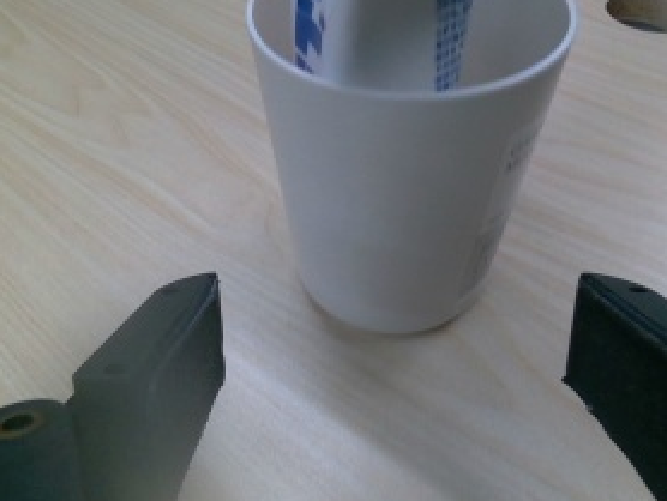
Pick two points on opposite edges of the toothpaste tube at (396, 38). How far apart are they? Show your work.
Actual size: about 3.5 cm
Opposite edges: (293, 38), (464, 38)
Size in pixels = 464 - 293 = 171 px
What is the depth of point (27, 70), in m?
0.285
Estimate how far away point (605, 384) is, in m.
0.086
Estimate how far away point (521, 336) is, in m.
0.180
